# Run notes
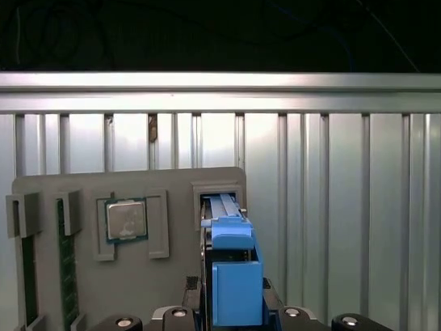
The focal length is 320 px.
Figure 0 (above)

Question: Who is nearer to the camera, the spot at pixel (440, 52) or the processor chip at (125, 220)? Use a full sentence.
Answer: Weighing the spot at pixel (440, 52) against the processor chip at (125, 220) for camera distance, the nearer is the processor chip at (125, 220).

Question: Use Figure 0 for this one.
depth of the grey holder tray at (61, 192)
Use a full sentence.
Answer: The picture puts the grey holder tray at (61, 192) at a depth of 0.272 m.

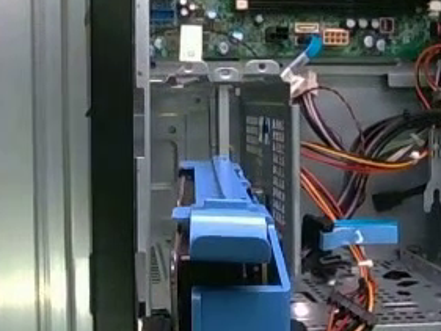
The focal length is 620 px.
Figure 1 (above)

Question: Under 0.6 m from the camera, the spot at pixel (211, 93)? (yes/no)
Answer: Yes

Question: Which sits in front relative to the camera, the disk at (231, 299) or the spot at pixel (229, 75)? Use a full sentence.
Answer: The disk at (231, 299) and the spot at pixel (229, 75) differ in depth, and the closer of them is the disk at (231, 299).

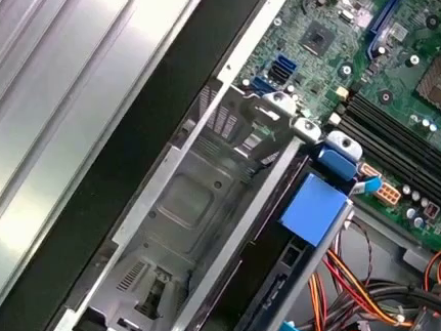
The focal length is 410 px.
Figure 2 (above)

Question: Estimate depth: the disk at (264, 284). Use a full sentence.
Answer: The disk at (264, 284) has a depth from the camera of 0.176 m.

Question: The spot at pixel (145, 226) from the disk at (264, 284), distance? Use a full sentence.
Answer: The spot at pixel (145, 226) and the disk at (264, 284) sit about 0.167 m from each other.

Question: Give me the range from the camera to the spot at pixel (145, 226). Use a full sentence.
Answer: The spot at pixel (145, 226) sits 0.322 m from the camera.

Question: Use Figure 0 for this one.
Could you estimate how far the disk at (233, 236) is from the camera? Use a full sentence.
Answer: In camera coordinates, the disk at (233, 236) has a depth of 0.134 m.

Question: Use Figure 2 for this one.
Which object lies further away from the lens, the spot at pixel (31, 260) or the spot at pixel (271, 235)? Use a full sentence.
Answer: Of the spot at pixel (31, 260) and the spot at pixel (271, 235), the more distant from the viewpoint is the spot at pixel (271, 235).

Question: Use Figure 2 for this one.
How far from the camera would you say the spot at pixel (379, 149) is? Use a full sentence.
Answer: The depth of the spot at pixel (379, 149) is 0.319 m.

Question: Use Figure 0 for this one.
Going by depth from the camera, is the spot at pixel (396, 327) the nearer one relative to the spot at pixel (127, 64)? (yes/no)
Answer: Yes

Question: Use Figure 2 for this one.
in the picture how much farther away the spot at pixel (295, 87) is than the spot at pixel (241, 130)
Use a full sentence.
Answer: The distance from the camera to the spot at pixel (295, 87) minus the distance to the spot at pixel (241, 130) comes out to 0.076 m.

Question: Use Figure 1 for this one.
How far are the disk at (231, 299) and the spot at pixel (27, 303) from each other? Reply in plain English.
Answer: Straight-line distance, the disk at (231, 299) to the spot at pixel (27, 303): 0.360 m.

